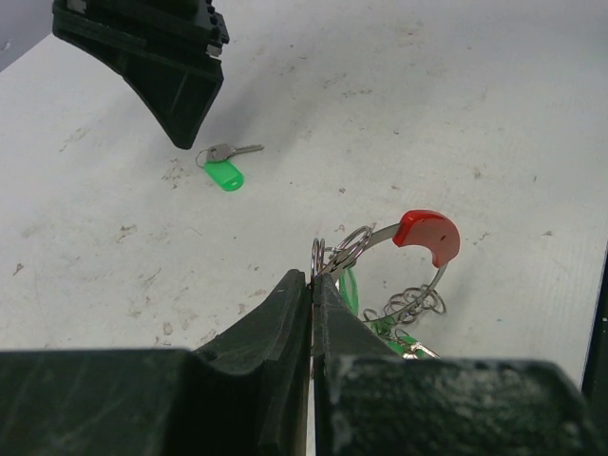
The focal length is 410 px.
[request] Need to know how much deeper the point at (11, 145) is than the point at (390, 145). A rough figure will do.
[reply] Approx. 101 millimetres
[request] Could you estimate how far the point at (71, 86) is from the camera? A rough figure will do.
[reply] Approx. 502 millimetres
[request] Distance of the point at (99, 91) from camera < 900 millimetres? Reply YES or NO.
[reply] YES
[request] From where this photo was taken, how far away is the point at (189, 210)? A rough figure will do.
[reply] Approx. 359 millimetres
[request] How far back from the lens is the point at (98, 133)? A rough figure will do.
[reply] Approx. 442 millimetres
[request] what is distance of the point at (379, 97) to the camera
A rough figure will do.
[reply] Approx. 392 millimetres
